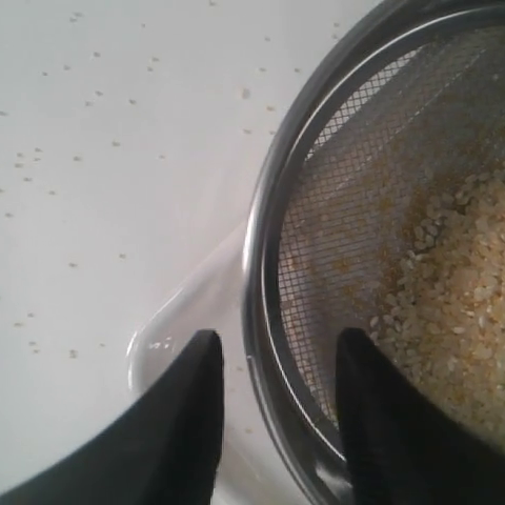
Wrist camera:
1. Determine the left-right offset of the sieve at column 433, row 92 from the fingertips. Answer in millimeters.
My estimate is 60 mm to the right.
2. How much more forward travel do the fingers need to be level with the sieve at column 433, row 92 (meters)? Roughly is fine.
Roughly 0.10 m ahead of the tips.
